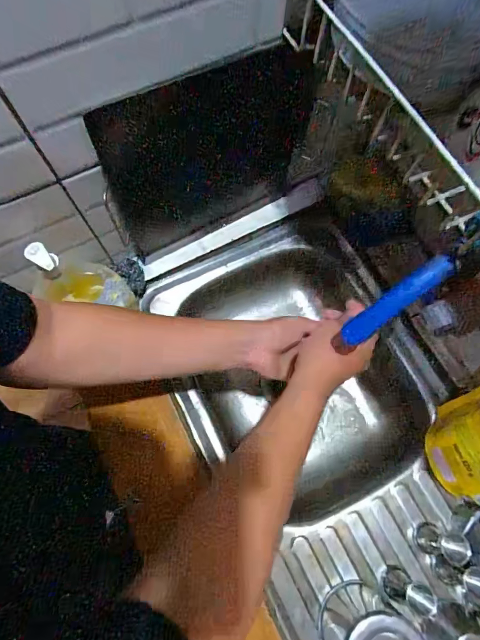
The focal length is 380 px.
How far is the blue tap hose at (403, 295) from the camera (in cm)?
33.7
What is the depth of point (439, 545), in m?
0.478
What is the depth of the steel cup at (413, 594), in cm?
47.8
